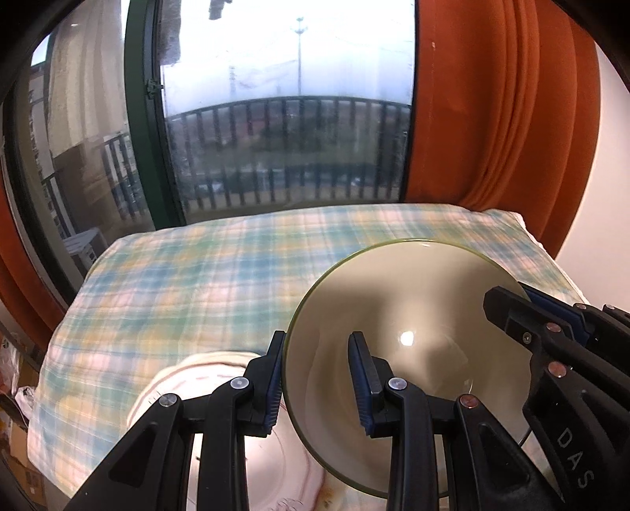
Prompt: Is the surface at (333, 203) located more distant from the camera compared to the surface at (214, 291)? True or false?
Response: True

Prompt: Estimate how far from the lens the surface at (244, 365) is. Measure in mm. Digits only.
Response: 204

Prompt: How far from the camera would you say the surface at (470, 112) is? Measure in mm. Digits only.
Response: 379

Prompt: Can you estimate how far the surface at (212, 174) is from the surface at (333, 203)? Measure in mm. Digits only.
Response: 375

Prompt: How far is the surface at (214, 291) away from the surface at (244, 365)? Measure in mm. Digits only.
Response: 172

